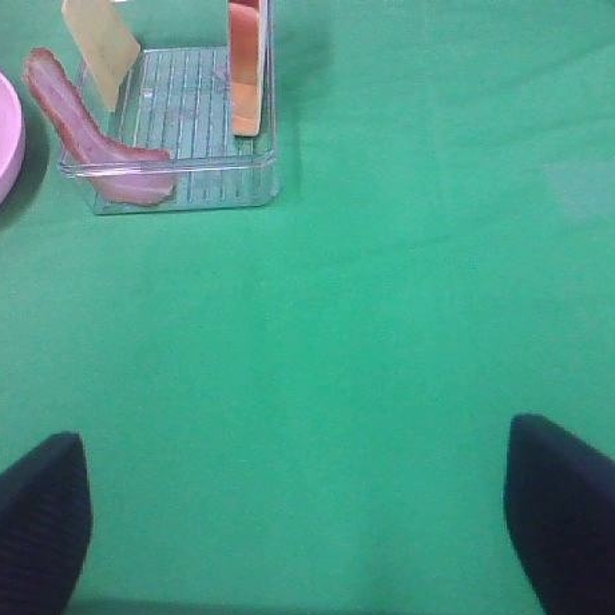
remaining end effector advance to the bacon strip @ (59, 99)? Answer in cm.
Approximately 31.0 cm.
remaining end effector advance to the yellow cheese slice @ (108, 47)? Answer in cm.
Approximately 41.2 cm.
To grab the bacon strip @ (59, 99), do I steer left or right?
For the bacon strip @ (59, 99), it's left.
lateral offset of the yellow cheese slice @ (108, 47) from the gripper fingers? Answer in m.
I'd say 0.117 m left.
